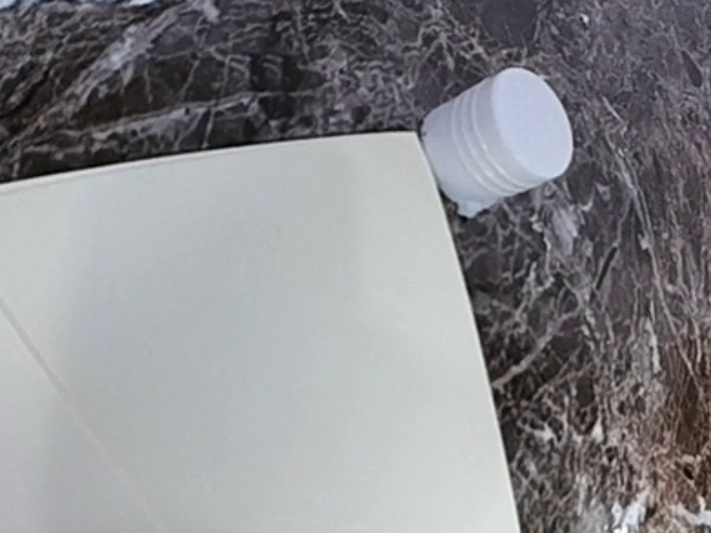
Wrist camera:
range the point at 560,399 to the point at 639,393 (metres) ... 0.04
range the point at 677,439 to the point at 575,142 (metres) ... 0.09
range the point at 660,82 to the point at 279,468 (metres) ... 0.19
